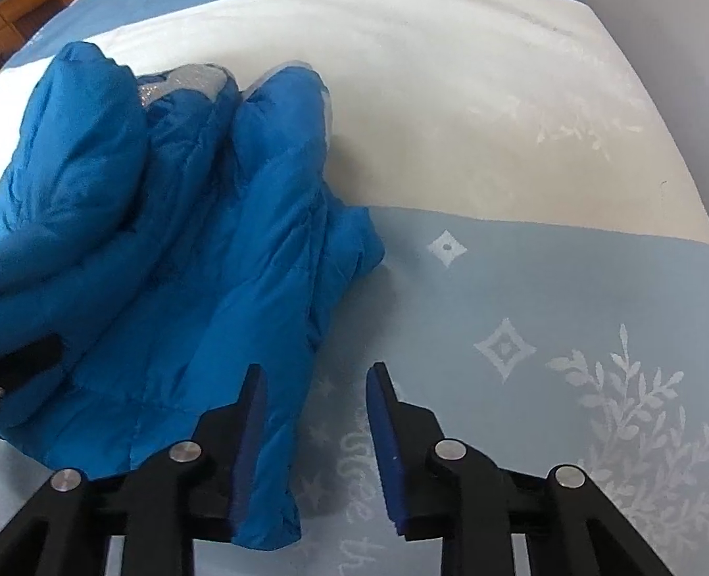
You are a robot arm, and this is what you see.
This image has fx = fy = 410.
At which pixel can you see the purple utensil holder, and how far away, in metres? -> I'd need a view that shows the purple utensil holder, and this one doesn't.
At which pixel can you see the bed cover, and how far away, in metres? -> (513, 217), 0.23 m
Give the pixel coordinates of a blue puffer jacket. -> (198, 244)
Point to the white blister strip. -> The camera can't see the white blister strip from here.
